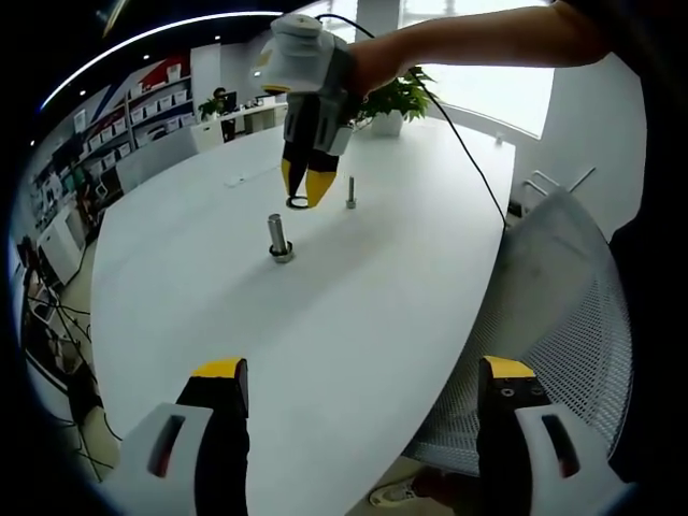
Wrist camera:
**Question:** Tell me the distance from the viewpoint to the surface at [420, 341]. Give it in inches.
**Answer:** 8.8

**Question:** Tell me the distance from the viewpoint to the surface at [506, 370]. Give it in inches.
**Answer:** 3.2

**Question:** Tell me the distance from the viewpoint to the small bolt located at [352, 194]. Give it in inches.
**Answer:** 15.4

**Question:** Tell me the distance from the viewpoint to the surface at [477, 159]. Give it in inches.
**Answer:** 30.0

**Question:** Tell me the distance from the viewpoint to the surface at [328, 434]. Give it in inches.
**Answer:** 6.0

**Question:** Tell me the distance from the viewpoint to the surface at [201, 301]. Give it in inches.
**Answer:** 9.5

